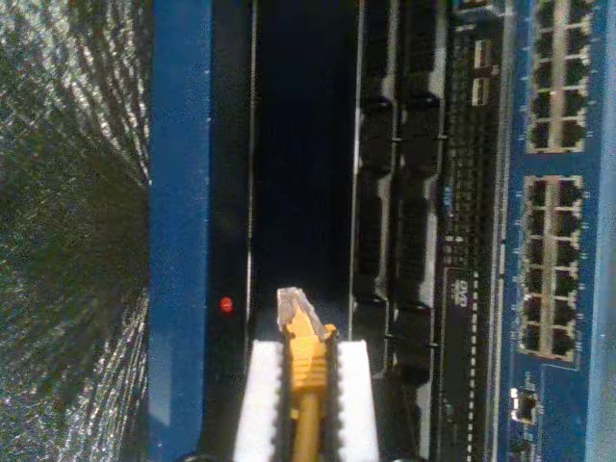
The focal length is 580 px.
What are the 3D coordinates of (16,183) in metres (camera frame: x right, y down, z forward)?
(-0.144, -0.022, 0.285)

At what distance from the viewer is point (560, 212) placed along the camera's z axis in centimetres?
27.9

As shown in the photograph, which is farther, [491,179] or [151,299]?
[151,299]

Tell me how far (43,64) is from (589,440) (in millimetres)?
319

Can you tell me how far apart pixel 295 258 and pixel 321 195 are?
0.04 m

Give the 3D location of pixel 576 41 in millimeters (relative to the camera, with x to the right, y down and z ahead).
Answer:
(120, -86, 271)

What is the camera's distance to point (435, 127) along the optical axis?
305 mm

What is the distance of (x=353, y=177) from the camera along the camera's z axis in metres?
0.34

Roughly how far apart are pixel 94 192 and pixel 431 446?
225mm

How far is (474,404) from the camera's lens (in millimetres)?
298

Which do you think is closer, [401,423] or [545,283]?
[545,283]

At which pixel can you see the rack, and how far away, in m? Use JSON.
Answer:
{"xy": [308, 144], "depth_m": 0.343}

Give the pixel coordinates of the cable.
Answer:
[306, 386]

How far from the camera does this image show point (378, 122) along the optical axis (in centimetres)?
32.4

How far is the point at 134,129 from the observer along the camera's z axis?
1.079ft

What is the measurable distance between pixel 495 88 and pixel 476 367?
0.14 metres

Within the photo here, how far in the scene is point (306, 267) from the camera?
35.0 centimetres

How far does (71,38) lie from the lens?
0.982ft
